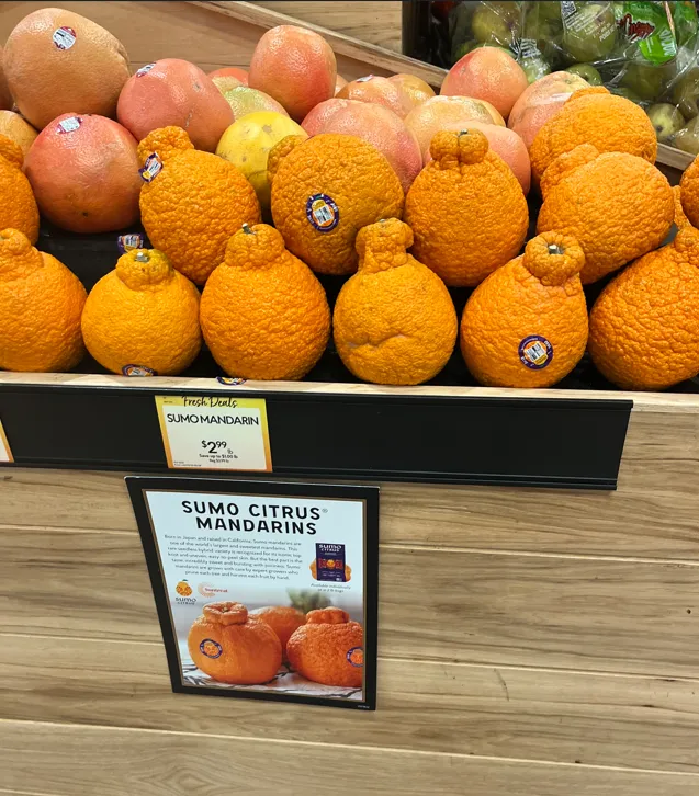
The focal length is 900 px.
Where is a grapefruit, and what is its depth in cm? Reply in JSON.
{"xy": [86, 173], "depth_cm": 73.2}
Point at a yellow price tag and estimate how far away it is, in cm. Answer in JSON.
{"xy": [215, 432], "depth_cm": 67.3}
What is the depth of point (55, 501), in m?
0.73
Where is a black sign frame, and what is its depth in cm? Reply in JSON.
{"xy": [265, 491], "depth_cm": 70.5}
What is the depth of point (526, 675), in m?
0.78
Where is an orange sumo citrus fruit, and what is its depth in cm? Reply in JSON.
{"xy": [394, 313], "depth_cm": 63.4}
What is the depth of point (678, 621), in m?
0.73
